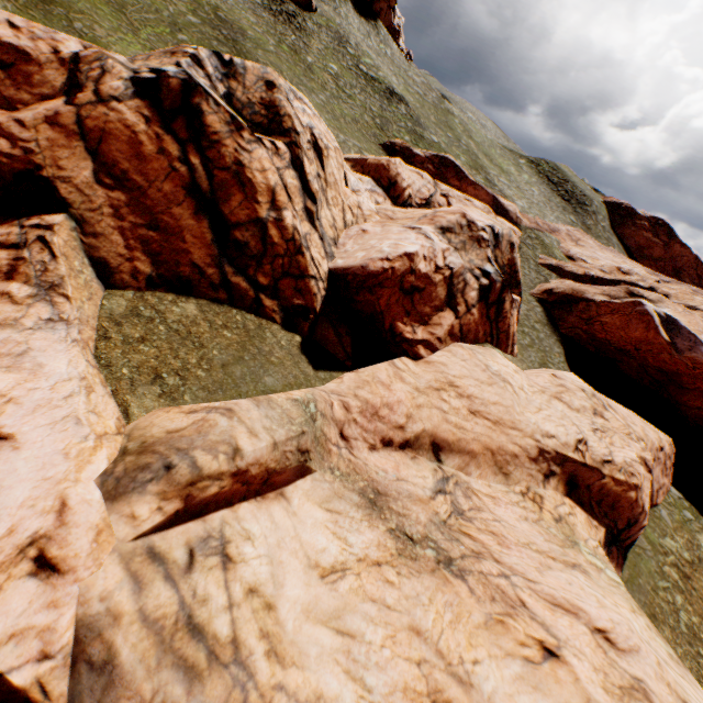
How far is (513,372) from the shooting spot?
768 inches

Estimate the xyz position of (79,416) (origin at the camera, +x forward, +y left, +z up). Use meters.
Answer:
(9.12, 7.06, -1.70)

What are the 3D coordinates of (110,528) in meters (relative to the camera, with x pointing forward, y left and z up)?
(7.87, 5.40, -3.97)

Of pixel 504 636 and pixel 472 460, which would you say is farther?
pixel 472 460

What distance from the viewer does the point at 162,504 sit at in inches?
331

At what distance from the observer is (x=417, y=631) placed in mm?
8578

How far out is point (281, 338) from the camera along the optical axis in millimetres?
15633

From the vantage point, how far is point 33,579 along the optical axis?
643cm

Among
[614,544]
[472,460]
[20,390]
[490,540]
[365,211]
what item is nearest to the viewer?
[20,390]

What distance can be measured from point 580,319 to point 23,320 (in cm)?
3549

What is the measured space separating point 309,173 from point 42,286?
11884 millimetres

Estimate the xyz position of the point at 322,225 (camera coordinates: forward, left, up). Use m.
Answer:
(18.48, 1.53, 6.61)

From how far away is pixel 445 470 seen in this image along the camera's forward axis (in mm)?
14047

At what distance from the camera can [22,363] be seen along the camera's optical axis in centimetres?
984

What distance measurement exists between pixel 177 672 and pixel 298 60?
48.3m

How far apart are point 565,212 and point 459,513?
5888cm

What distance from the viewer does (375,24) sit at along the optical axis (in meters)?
54.6

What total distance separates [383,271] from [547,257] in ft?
98.7

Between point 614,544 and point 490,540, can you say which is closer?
point 490,540

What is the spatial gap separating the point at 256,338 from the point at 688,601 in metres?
25.1

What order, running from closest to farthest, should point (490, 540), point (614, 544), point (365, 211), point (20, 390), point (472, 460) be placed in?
point (20, 390)
point (490, 540)
point (472, 460)
point (614, 544)
point (365, 211)

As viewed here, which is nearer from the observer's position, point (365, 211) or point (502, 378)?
point (502, 378)

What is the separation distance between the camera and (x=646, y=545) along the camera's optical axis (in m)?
18.8
